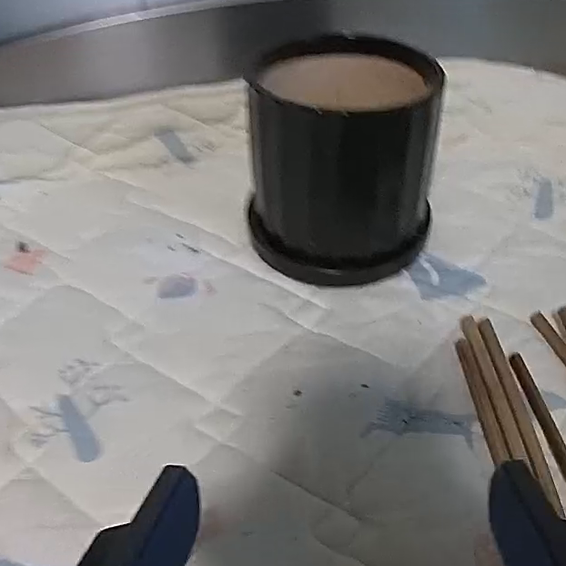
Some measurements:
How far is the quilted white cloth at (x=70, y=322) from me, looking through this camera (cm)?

29.2

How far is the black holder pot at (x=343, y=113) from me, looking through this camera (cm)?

23.7

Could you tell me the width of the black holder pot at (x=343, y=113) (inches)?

3.7

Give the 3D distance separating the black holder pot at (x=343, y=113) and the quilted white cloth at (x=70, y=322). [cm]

18.9

